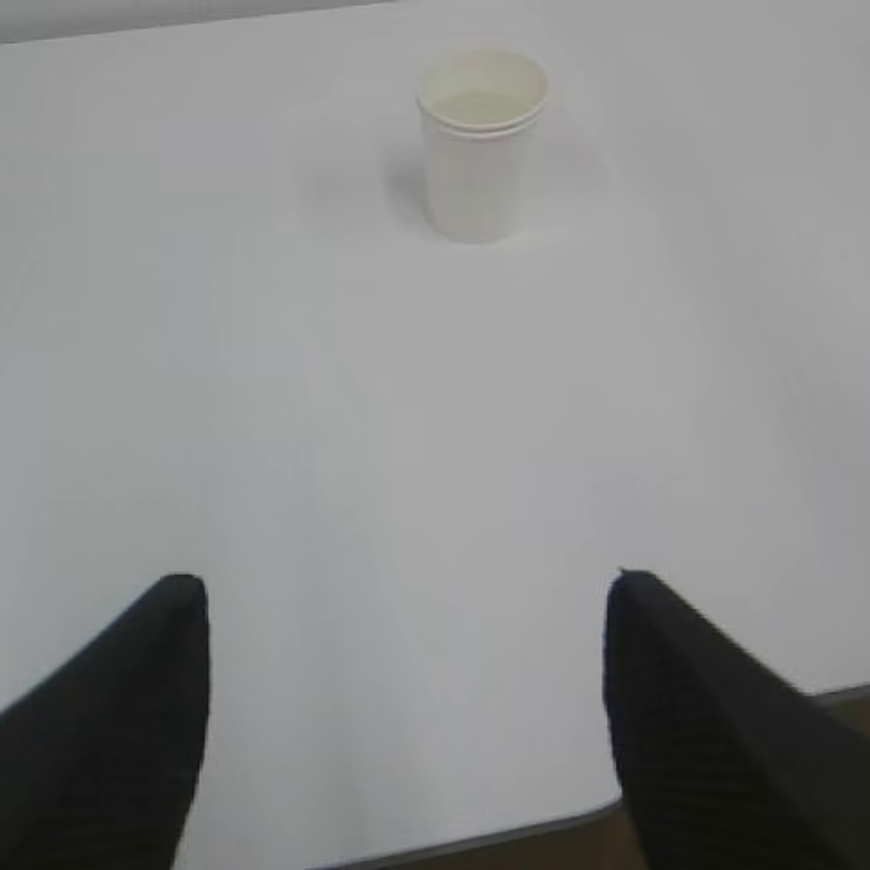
how far ahead of the gripper tips is the paper cup along its axis
In cm, please. Return JSON. Answer: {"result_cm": 41.0}
Where is the paper cup left-right relative to the gripper fingers, and how far (cm)? Return JSON. Count left as positive. Answer: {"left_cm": -4.4}
